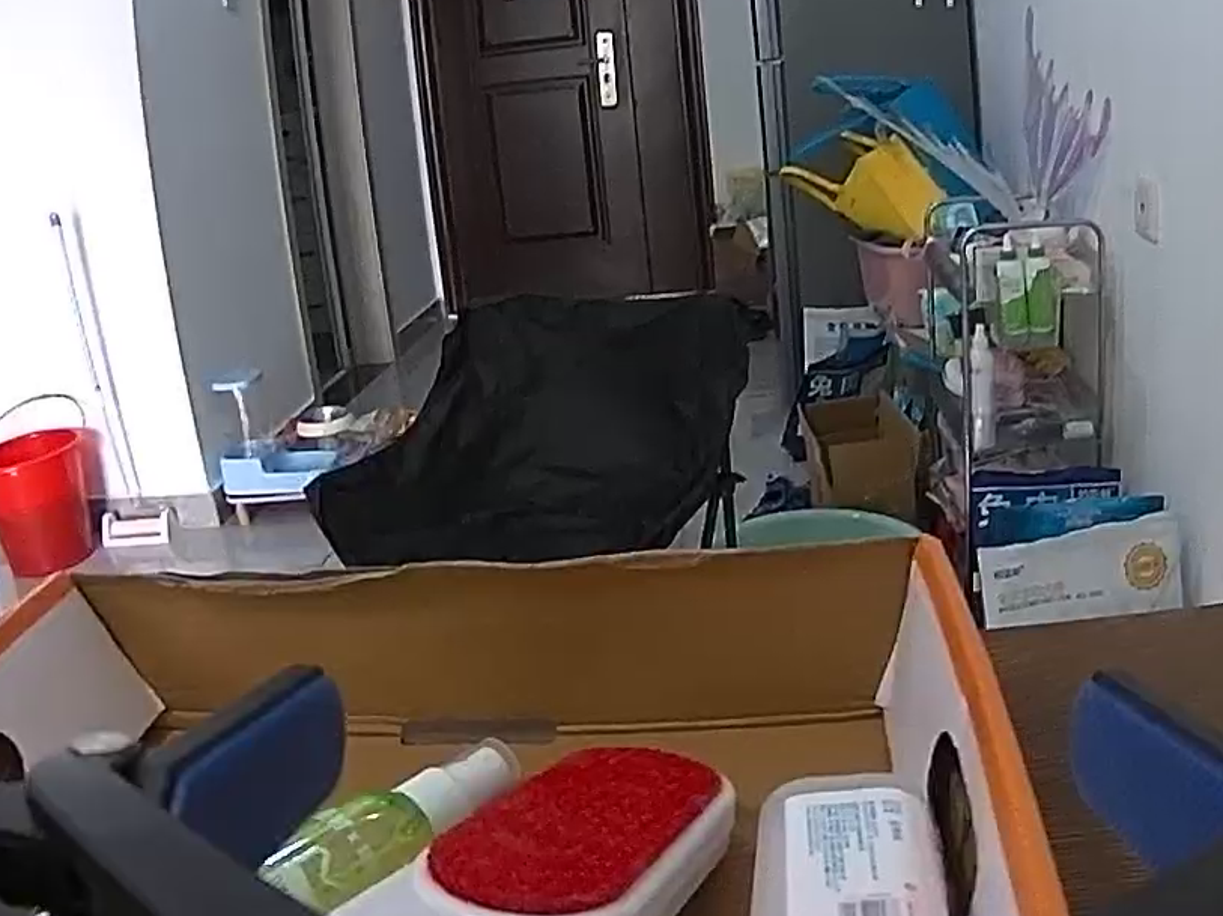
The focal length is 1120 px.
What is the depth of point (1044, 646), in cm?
41.8
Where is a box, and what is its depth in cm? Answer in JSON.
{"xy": [862, 444], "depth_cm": 211.2}
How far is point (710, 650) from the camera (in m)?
0.37
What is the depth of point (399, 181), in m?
4.23
